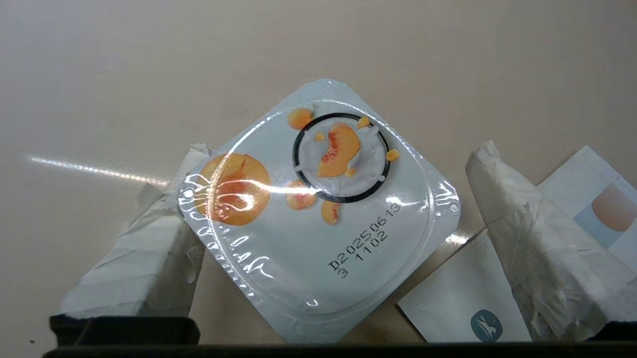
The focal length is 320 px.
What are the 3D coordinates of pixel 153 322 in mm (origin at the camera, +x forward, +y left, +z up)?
(62, 32, -27)

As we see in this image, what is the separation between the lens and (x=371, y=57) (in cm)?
18.1

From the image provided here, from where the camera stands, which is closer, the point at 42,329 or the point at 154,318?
the point at 154,318

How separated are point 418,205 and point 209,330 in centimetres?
10.3

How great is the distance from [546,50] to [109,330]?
23.2 centimetres

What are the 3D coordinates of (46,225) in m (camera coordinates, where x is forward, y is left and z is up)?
(0.151, 0.129, -0.021)

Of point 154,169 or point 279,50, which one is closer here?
point 154,169

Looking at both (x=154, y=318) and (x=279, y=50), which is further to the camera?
(x=279, y=50)

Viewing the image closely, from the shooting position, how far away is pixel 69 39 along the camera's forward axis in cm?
18.5

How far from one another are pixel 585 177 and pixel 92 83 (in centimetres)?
25.8

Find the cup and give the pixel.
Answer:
(318, 208)

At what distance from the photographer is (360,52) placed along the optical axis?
0.182m

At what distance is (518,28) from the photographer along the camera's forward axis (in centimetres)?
18.7

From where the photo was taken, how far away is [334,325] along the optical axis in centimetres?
8.3

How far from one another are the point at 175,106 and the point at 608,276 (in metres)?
0.183

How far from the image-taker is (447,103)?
0.171 meters

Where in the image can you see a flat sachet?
[468,299]

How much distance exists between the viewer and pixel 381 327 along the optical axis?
13.7 cm

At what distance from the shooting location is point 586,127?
0.166 m
